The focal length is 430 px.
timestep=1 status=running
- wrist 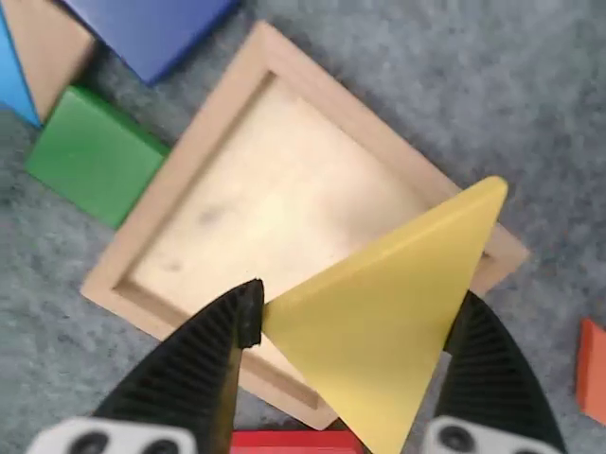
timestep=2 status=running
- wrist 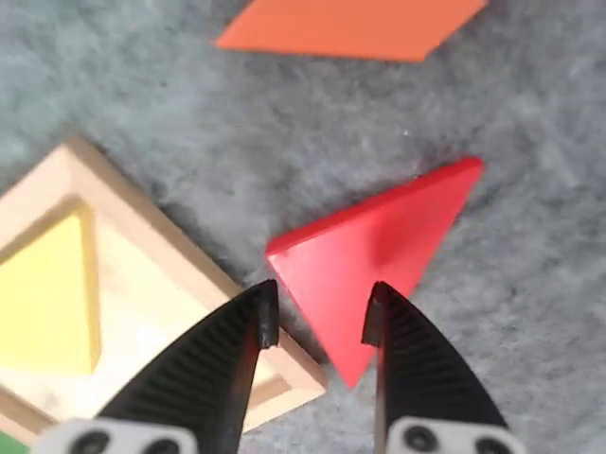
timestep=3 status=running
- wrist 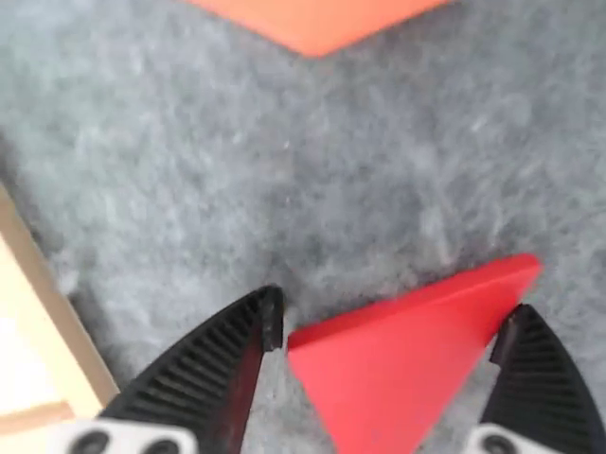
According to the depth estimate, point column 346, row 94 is 4 inches from the camera.
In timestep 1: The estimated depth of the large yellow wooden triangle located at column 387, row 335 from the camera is 5 inches.
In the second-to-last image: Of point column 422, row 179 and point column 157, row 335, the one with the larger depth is point column 157, row 335.
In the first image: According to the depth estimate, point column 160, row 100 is 6 inches from the camera.
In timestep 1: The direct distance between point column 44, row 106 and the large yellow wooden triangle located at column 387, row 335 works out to 6 inches.
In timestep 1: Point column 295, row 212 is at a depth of 7 inches.
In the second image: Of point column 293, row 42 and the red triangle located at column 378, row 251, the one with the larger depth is the red triangle located at column 378, row 251.
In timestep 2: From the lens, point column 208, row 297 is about 6 inches away.
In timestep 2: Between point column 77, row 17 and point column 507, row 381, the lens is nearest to point column 77, row 17.
